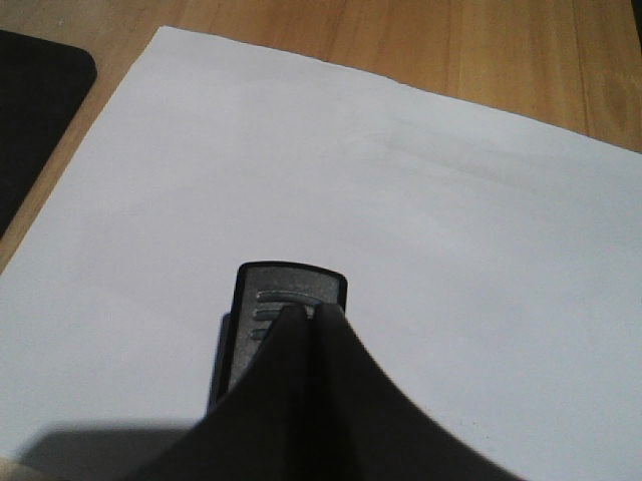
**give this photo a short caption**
dark ridged object on a white sheet

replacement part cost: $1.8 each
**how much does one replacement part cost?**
$1.8 each

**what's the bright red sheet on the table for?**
the sheet is actually white, not red, and nothing shows what it's for.

**What depth does the camera see the paper at column 400, row 200 at? Reply in plain English.**
About 23.9 cm.

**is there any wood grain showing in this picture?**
yes, there's a brown wood-grain surface along the top.

